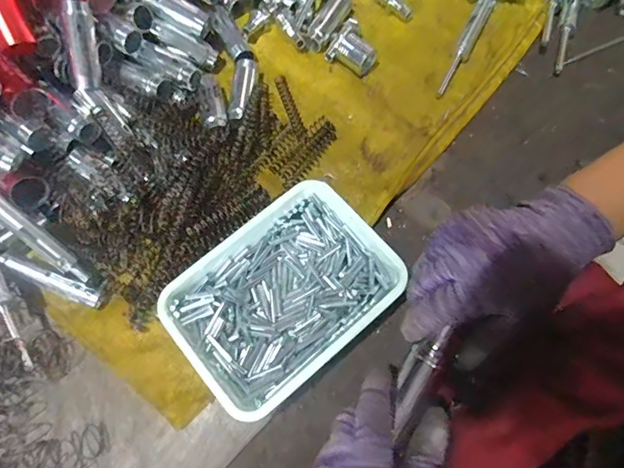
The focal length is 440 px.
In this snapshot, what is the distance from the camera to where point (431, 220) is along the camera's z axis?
0.406 m

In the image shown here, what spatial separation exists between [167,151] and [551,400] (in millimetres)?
356

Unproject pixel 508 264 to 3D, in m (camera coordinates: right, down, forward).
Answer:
(0.120, 0.018, 0.262)

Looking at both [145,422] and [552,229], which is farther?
[145,422]

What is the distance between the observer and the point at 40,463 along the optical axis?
346 millimetres

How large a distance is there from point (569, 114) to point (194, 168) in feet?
1.235

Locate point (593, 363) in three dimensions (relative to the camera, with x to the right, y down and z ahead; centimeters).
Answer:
(16.2, 7.5, 24.7)

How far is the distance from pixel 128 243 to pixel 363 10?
34.8 cm

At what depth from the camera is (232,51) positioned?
0.458m

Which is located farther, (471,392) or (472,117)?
(472,117)

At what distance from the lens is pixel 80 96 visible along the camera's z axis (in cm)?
39.1

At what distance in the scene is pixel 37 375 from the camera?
375 mm

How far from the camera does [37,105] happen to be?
1.218 ft

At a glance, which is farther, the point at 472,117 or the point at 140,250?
the point at 472,117

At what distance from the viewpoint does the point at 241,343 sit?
1.172 feet

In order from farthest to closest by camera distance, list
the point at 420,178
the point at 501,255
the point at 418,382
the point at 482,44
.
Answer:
1. the point at 482,44
2. the point at 420,178
3. the point at 418,382
4. the point at 501,255

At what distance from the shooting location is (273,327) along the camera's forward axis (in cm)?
36.8

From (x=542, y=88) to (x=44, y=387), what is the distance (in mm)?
547

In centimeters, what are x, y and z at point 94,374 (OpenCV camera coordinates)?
(-18.3, 11.8, 37.3)

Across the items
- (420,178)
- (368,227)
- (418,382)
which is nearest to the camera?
(418,382)

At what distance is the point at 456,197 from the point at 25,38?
38.7 centimetres

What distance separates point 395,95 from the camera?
0.455 metres

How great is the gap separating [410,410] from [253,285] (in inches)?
6.52
